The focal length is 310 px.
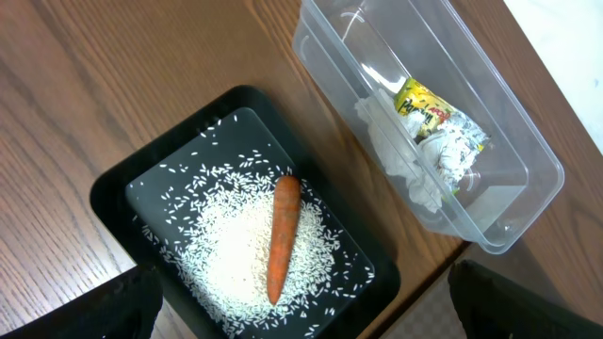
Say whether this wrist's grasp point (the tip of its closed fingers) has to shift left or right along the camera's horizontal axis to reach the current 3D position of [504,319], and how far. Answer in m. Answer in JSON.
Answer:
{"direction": "right", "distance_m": 0.047}

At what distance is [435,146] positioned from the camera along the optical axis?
0.351 metres

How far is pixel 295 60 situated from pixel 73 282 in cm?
32.3

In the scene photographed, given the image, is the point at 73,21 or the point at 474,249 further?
the point at 474,249

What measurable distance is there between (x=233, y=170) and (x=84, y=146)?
0.146 m

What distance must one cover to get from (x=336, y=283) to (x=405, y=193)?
13.0 cm

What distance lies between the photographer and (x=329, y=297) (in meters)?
0.337

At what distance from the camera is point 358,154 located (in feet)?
1.204

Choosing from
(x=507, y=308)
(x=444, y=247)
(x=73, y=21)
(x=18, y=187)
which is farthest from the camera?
(x=444, y=247)

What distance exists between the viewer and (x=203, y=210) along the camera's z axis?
316mm

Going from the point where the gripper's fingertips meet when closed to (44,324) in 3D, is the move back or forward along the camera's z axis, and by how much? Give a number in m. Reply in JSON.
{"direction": "back", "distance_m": 0.035}

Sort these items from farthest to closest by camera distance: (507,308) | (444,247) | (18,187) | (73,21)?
(444,247), (73,21), (18,187), (507,308)

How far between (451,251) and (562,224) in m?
0.189

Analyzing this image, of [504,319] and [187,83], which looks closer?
[504,319]

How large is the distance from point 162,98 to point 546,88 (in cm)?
53.2

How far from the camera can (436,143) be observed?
0.351 meters

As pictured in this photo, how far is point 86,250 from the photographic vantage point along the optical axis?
290mm

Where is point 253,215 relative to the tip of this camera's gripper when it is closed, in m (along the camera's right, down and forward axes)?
(-0.052, 0.014, 0.231)

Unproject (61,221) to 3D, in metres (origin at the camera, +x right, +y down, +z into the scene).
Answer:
(-0.230, 0.049, 0.288)

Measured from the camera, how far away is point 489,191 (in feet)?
1.237

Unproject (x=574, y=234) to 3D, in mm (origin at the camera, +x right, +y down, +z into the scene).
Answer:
(387, 92, 433)

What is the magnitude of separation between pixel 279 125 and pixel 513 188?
277mm

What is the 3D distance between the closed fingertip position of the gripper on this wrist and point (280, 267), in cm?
22.6

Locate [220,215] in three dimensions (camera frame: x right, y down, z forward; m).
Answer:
(-0.086, 0.047, 0.319)

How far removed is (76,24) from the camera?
0.310 m

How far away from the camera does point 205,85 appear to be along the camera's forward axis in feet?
1.094

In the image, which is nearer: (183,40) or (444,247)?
(183,40)
